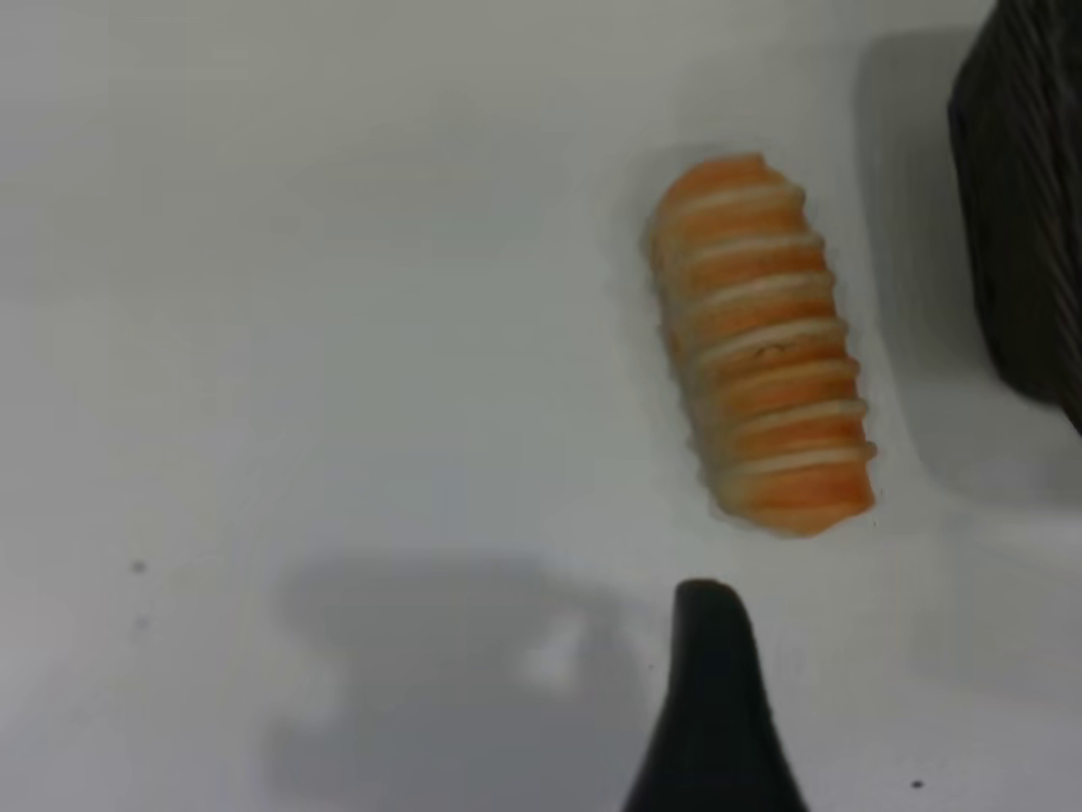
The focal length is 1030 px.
Before I go further, how long is the bread?
[A] 7.0 cm
[B] 13.1 cm
[B] 13.1 cm
Please work out how wide the bread is.
[A] 3.2 cm
[B] 22.6 cm
[C] 11.8 cm
[D] 6.2 cm
[D] 6.2 cm
What's the range from the camera to the bread?
[A] 34.2 cm
[B] 65.2 cm
[C] 124.2 cm
[D] 17.9 cm
[A] 34.2 cm
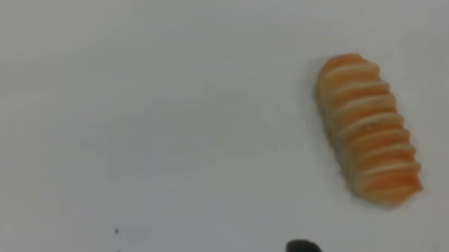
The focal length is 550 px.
What's the range from the camera to the bread?
[A] 71.9 cm
[B] 45.7 cm
[C] 29.1 cm
[D] 113.0 cm
[B] 45.7 cm
